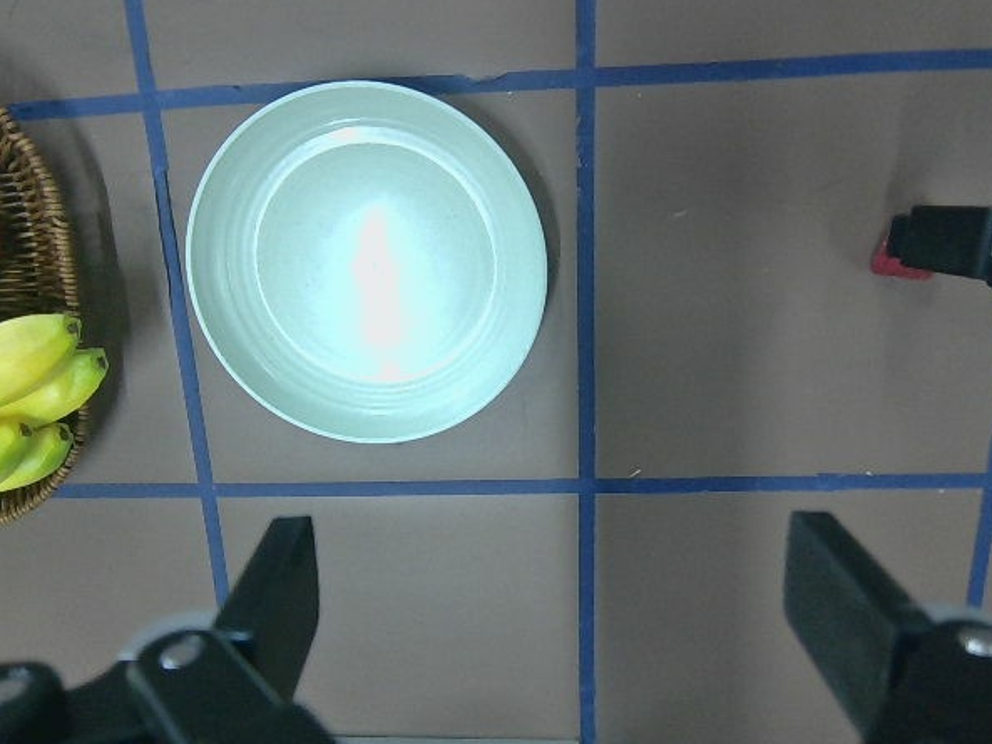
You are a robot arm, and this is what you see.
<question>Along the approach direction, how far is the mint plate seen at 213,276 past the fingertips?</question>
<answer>Roughly 281 mm ahead of the tips.</answer>
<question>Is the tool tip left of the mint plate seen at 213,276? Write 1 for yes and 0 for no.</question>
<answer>0</answer>
